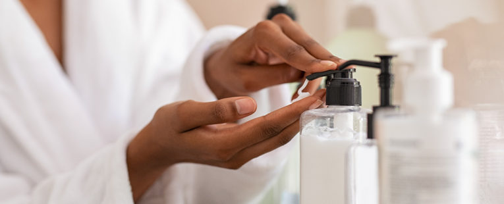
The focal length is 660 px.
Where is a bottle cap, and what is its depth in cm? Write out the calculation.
Pixel: (343, 89)
Endpoints: (330, 74), (358, 105)
Apparent size = √((358 − 330)² + (105 − 74)²) = 42 px
Physical size ≈ 3.6 cm
Distance from the camera = focal length × physical size / apparent size = 660 × 3.6 / 42 = 56.6 cm
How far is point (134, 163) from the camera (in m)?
0.717
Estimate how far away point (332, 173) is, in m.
0.567
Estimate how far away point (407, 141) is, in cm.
47.3
